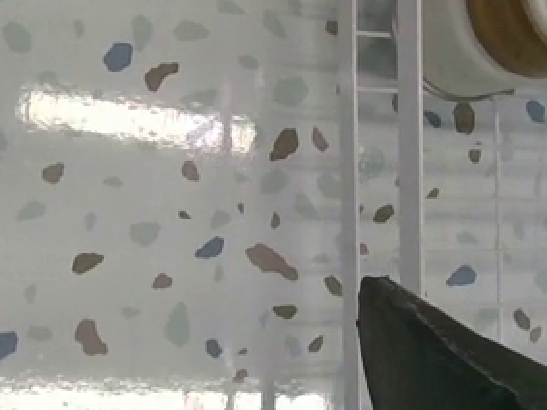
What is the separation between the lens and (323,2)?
39.7cm

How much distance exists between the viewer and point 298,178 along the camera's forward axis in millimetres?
393

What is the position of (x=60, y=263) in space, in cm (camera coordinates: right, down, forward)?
(-9.9, 2.7, 34.5)

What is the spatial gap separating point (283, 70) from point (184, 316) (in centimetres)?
13.4

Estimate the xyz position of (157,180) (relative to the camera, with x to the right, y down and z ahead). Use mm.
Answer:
(-57, -12, 363)

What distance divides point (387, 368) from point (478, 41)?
22.0 cm

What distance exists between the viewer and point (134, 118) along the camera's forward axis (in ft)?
1.17

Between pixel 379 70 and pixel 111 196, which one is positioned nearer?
pixel 111 196

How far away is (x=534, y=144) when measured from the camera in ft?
1.48

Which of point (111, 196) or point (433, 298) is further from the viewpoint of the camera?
point (433, 298)

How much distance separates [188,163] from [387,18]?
0.14 m

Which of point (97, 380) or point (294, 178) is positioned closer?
point (97, 380)

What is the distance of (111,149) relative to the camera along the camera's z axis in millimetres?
354

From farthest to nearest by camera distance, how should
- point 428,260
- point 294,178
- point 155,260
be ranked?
1. point 428,260
2. point 294,178
3. point 155,260

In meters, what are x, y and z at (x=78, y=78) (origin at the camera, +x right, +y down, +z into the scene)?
(-0.092, -0.060, 0.347)

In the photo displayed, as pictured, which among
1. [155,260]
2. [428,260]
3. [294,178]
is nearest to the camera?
[155,260]

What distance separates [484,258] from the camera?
439 millimetres

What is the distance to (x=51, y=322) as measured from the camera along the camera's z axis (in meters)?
0.34

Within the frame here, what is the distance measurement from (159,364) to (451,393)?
27.9 centimetres

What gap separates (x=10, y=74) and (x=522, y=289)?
1.005 feet

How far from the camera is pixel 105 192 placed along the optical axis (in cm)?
35.3

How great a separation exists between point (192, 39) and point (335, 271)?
141 millimetres

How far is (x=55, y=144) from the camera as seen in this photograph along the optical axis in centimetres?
34.3
